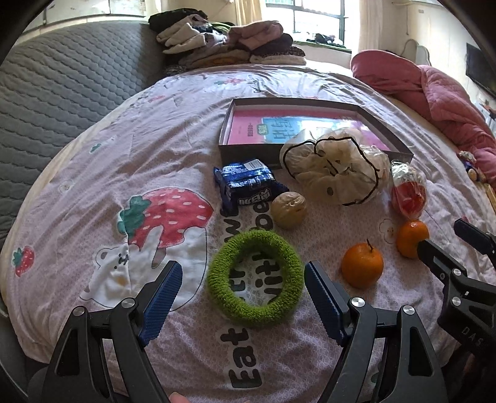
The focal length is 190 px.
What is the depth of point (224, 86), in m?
0.524
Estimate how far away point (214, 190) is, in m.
0.217
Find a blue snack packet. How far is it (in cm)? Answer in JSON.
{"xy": [248, 183], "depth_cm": 18.2}
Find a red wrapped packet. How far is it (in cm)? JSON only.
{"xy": [407, 189], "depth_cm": 14.9}
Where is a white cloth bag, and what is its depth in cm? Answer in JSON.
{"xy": [337, 164], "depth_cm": 17.9}
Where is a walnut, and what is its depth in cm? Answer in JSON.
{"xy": [289, 210], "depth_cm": 16.0}
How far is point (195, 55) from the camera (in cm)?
93.7
